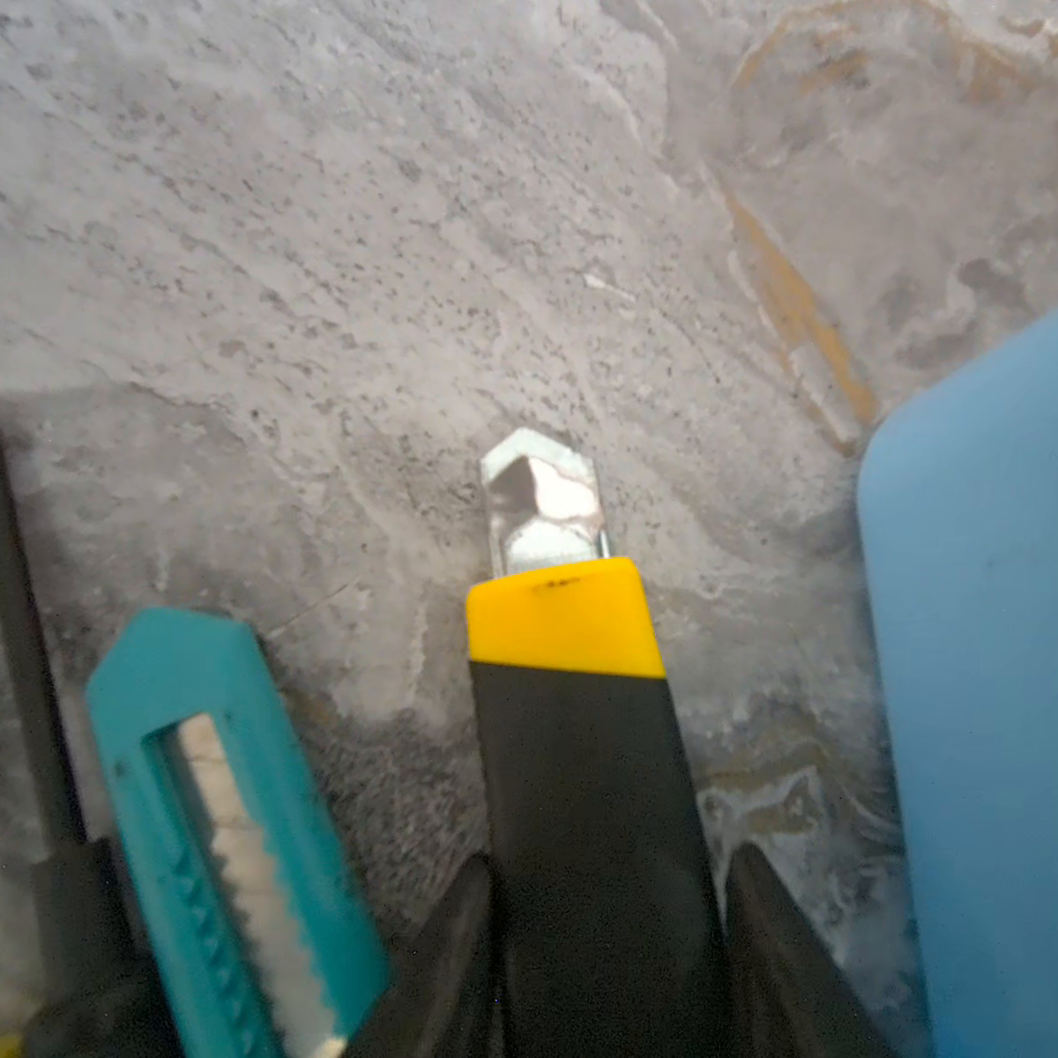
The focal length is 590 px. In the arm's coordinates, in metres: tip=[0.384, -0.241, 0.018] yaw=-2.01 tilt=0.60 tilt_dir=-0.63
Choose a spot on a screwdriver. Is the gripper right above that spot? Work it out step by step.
Screwdriver: at (102, 1016)
Where the gripper would land: (605, 890)
Gap right in the picture: about -0.070 m
Gap up in the picture: about -0.011 m
Picture right, in the arm's axes = (cos(yaw), sin(yaw)) = (cos(-2.01), sin(-2.01)) = (-0.425, -0.905)
Picture up, in the arm's axes = (-sin(yaw), cos(yaw)) = (0.905, -0.425)
Move = gap right * picture right + gap up * picture up = -0.070 * (-0.425, -0.905) + (-0.011) * (0.905, -0.425) = (0.020, 0.068) m
New position = tip + move = (0.384, -0.241) + (0.020, 0.068) = (0.404, -0.173) m
Distance to move = sqrt(0.020^2 + 0.068^2) = 0.071 m
Lined up (within 0.02 m)? 0.071 >= 0.02, so no
